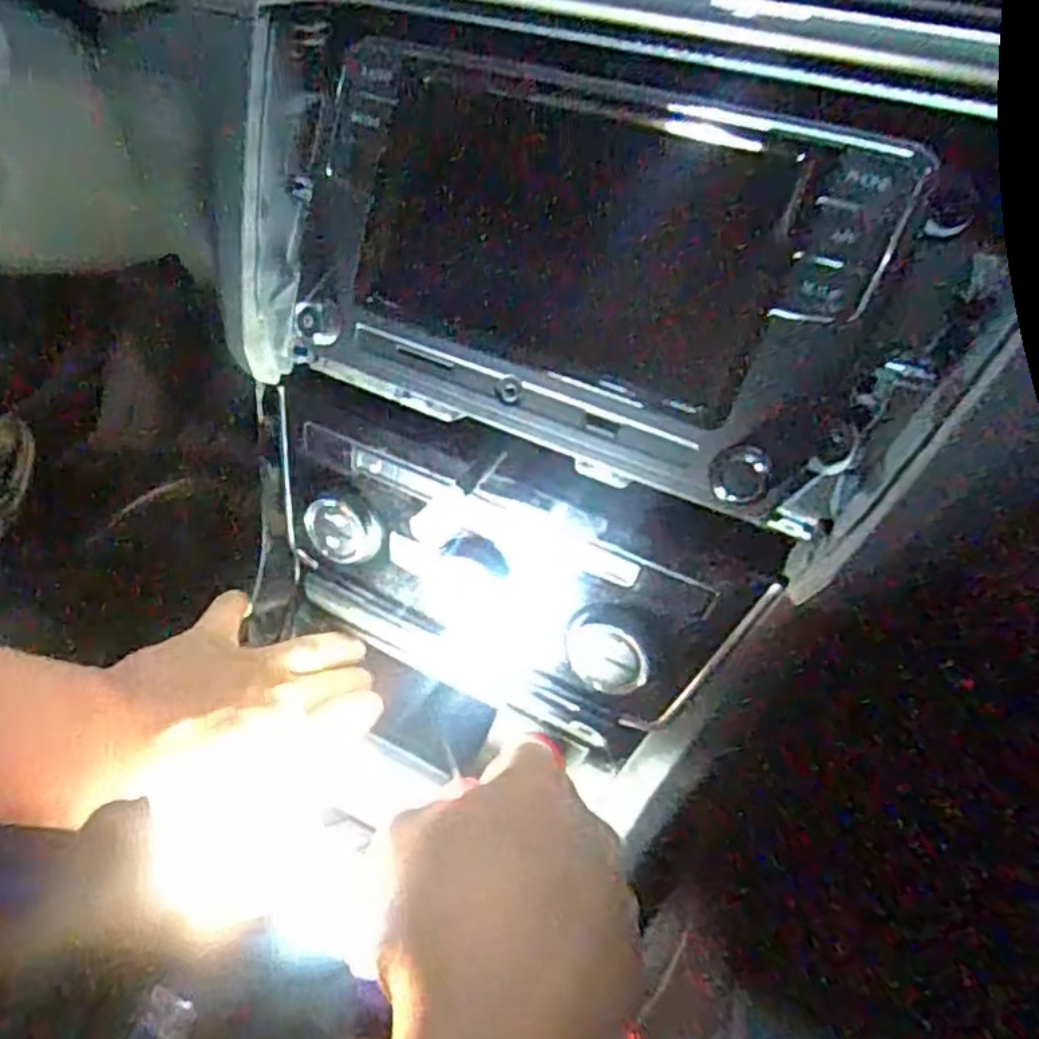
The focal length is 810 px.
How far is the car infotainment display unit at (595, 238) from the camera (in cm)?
32.8
